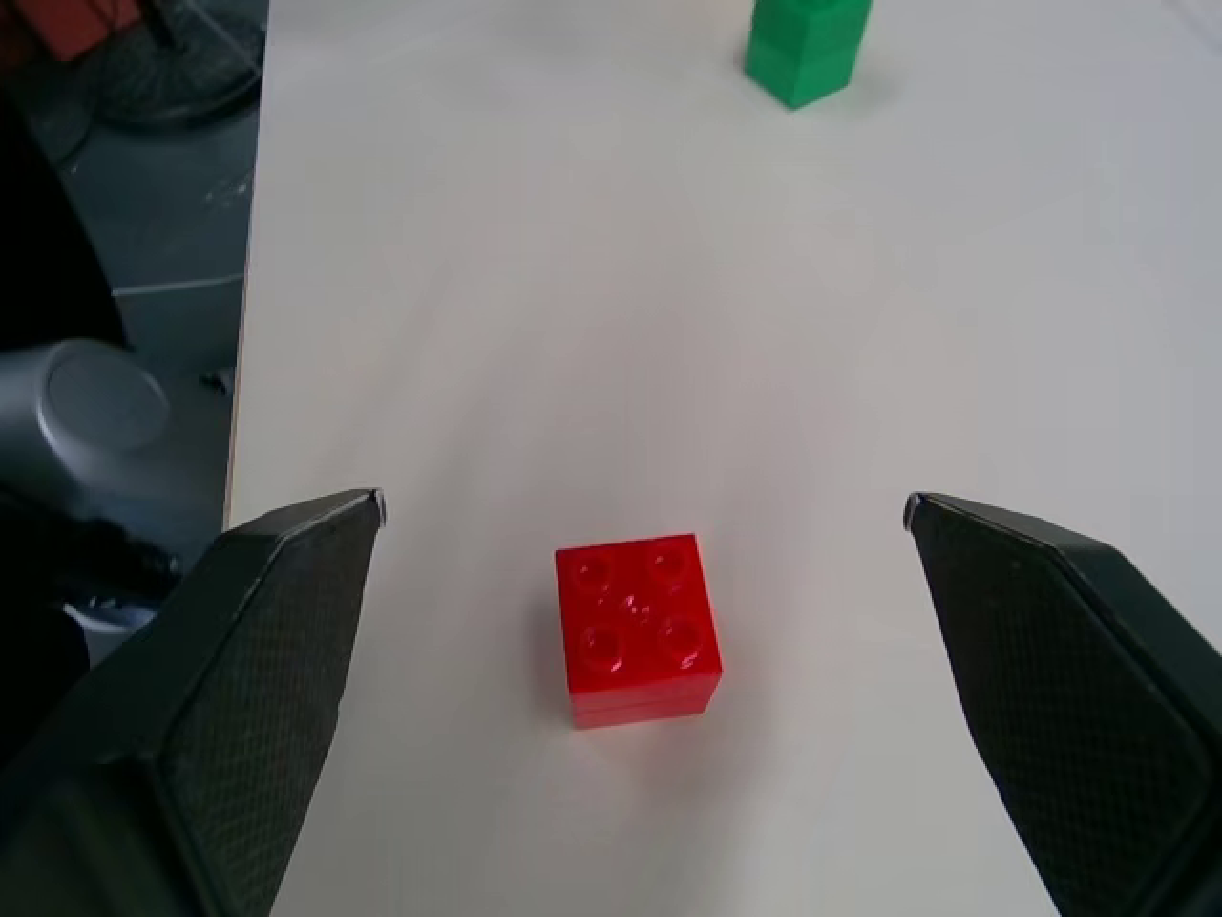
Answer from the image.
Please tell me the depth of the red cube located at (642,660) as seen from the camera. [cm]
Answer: 14.7cm
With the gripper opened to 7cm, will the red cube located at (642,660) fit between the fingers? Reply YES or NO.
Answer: YES
